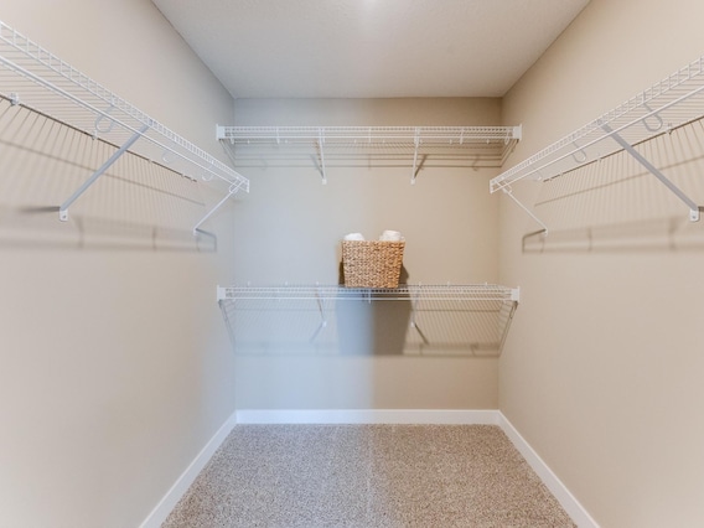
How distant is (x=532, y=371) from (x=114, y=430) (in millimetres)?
1857

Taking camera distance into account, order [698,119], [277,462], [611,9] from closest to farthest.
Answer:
[698,119] → [611,9] → [277,462]

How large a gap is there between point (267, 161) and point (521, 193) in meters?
1.55

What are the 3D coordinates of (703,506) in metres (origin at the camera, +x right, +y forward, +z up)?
(0.91, 1.00, -0.63)

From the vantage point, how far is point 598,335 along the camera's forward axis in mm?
1462

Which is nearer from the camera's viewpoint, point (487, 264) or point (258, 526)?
point (258, 526)

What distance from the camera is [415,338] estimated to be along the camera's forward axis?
8.41ft

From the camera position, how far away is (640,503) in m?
1.23

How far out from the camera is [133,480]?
1475mm

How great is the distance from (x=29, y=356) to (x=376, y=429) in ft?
6.23

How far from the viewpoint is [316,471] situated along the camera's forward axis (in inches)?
79.4

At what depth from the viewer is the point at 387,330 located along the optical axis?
2.57 metres

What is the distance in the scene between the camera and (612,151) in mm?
1368

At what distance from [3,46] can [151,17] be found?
30.4 inches

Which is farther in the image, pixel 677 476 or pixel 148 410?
pixel 148 410

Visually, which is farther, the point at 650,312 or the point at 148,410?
the point at 148,410

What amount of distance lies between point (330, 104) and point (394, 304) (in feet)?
4.36

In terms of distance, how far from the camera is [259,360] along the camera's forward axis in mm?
2603

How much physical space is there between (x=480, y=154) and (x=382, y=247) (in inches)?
37.2

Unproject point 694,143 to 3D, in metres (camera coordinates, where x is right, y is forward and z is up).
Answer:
(0.92, 1.03, 0.32)

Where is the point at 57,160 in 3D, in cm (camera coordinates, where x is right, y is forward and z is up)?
(-81, 113, 28)

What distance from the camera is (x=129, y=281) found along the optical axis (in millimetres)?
1457

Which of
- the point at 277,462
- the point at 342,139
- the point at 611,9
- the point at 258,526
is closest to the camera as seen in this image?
the point at 611,9
